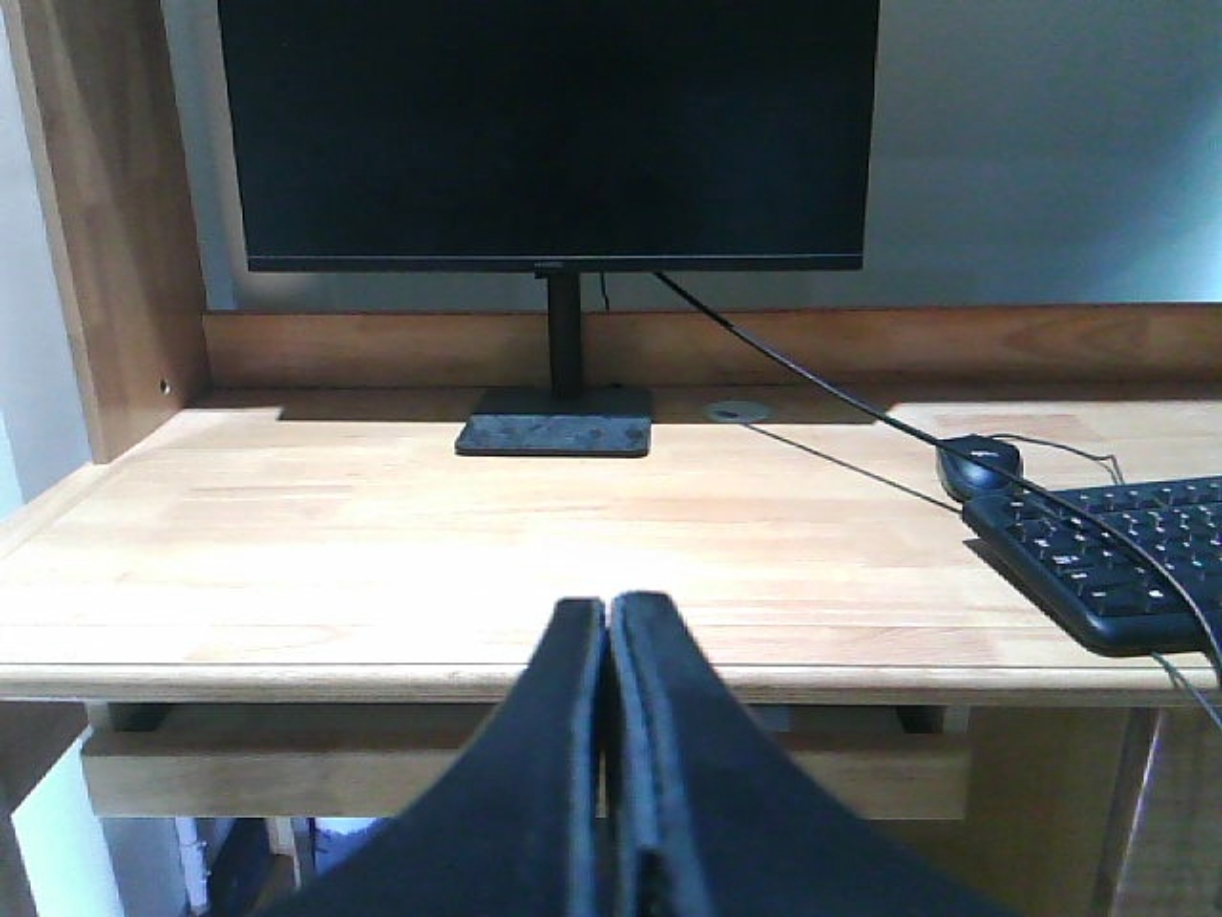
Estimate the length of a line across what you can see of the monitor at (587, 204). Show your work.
Real span: about 52.9 cm
Endpoints: (241, 204), (865, 204)
Span in the image = 865 - 241 = 624 px
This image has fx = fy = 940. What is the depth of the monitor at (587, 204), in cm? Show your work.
Distance from the camera = focal length * real span / span in the image = 940 * 52.9 / 624 = 79.7 cm
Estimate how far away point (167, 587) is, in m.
0.615
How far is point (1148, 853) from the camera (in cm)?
58.0
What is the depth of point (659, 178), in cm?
79.9
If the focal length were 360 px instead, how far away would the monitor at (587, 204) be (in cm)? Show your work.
Distance from the camera = focal length * real span / span in the image = 360 * 52.9 / 624 = 30.5 cm
